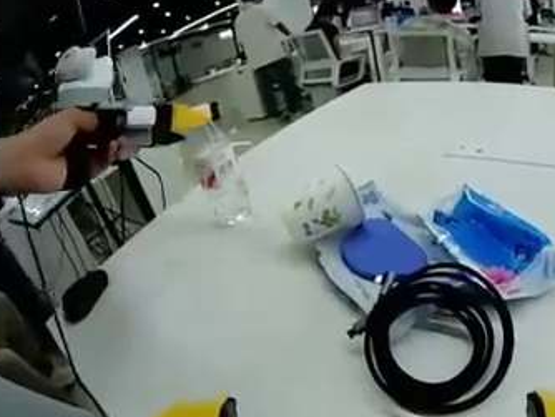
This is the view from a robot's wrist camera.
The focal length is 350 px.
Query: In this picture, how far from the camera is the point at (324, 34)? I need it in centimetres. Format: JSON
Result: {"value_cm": 276.5}
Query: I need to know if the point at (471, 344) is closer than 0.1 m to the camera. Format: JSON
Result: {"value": false}
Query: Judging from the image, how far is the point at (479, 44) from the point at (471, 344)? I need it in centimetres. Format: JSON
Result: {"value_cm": 274.1}
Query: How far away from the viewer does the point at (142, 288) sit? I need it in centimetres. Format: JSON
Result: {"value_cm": 46.0}
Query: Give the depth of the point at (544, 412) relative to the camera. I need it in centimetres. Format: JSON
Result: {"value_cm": 6.7}
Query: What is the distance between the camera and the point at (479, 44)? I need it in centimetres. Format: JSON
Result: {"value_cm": 217.4}
